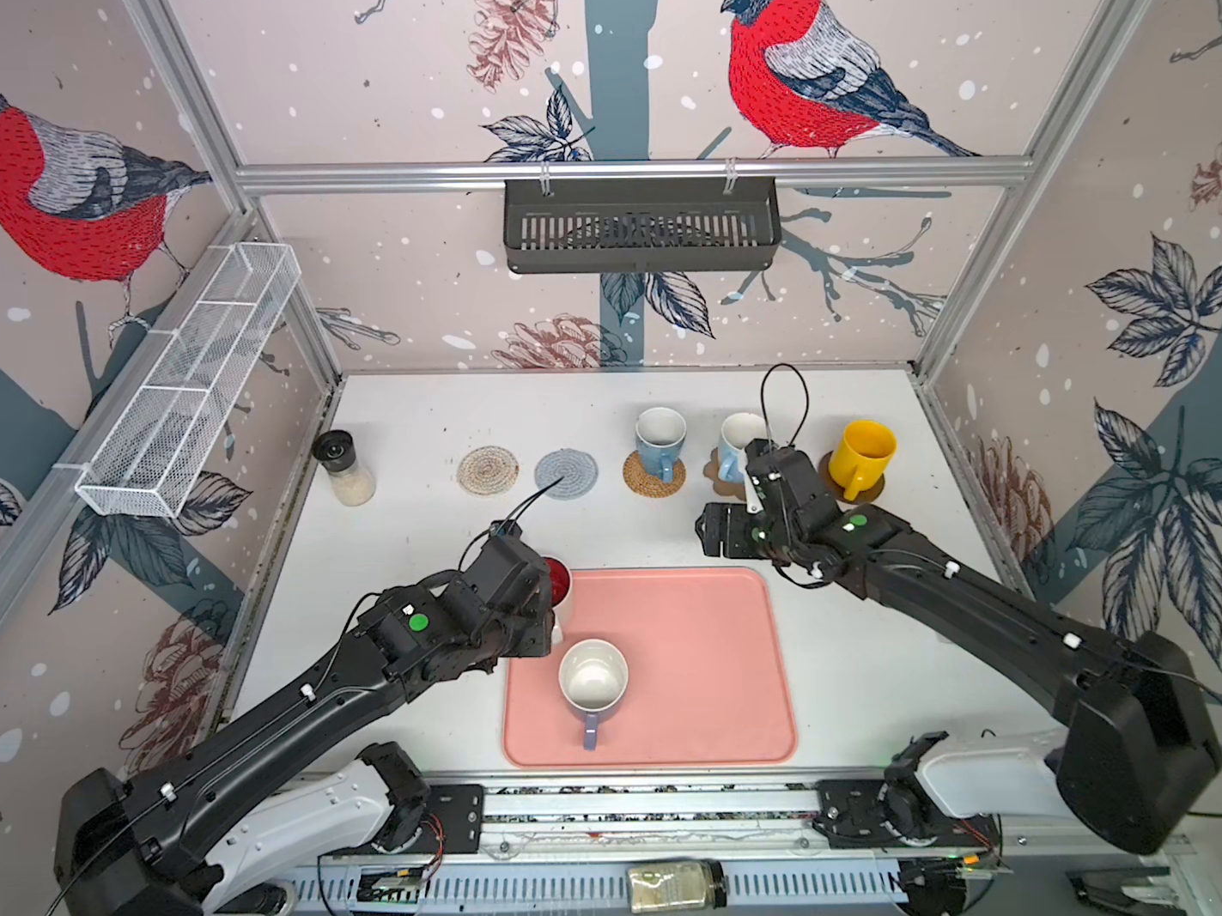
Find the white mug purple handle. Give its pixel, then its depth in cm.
(592, 676), 84.6 cm
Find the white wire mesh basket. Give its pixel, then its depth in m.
(253, 279), 0.939 m
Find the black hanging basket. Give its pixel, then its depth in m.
(637, 227), 1.073 m
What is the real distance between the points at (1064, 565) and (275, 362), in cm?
129.4
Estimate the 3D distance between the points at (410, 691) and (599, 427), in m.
0.700
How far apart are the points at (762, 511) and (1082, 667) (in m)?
0.293
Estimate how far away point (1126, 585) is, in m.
0.794
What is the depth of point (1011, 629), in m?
0.479
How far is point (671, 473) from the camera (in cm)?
97.3
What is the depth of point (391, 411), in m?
1.185
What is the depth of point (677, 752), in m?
0.791
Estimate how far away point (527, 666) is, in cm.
85.9
